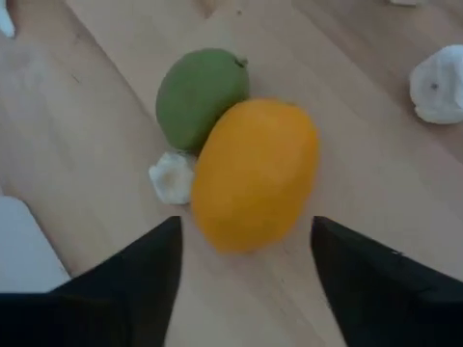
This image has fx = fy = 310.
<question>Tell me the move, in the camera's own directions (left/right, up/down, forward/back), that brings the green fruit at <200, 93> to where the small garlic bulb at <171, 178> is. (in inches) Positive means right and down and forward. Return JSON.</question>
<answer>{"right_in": -0.7, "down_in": 1.8, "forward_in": 0.7}</answer>
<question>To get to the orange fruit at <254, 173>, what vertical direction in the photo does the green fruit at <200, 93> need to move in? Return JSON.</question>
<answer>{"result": "down"}</answer>
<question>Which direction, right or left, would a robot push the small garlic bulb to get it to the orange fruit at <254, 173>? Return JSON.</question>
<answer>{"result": "right"}</answer>
